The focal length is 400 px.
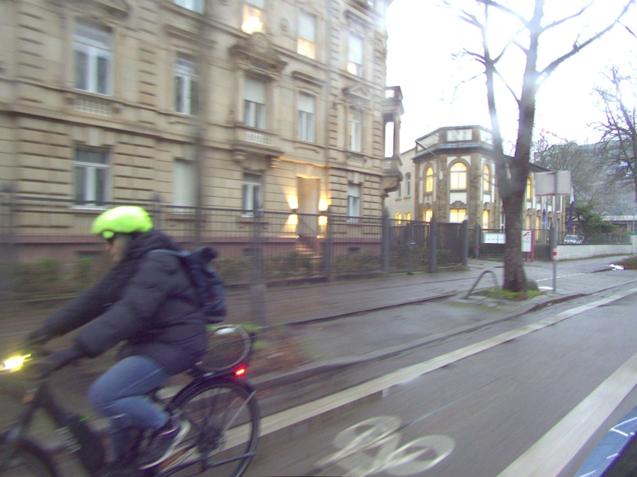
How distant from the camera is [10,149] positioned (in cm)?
1122

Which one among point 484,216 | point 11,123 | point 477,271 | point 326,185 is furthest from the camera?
point 484,216

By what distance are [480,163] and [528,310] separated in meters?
23.6

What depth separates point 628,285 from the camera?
1388 cm

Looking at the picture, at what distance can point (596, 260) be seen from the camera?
81.7 ft

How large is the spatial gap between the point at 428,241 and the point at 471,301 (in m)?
5.92

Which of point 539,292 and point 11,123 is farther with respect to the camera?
point 11,123

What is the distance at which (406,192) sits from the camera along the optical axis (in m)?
37.1

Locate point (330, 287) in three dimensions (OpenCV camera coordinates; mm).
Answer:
(306, 1249, 10570)

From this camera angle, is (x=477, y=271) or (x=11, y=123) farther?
(x=477, y=271)

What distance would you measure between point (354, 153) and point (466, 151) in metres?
13.9

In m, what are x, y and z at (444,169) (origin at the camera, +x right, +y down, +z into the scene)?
(9.70, -5.12, 30.80)

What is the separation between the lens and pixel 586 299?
1037 centimetres

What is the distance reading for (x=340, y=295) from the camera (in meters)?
9.36

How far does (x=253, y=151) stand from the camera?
16389mm

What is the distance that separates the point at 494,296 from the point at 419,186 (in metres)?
25.3

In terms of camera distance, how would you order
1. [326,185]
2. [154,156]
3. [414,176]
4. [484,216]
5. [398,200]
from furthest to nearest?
[398,200]
[414,176]
[484,216]
[326,185]
[154,156]

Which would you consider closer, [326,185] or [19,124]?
[19,124]

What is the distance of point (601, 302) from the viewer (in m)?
9.88

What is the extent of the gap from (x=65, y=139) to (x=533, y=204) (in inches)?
1488

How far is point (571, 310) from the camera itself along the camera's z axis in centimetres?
864

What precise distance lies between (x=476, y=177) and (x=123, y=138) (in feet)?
82.7

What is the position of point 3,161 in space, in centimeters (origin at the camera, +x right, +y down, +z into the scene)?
(-908, -215, 1109)
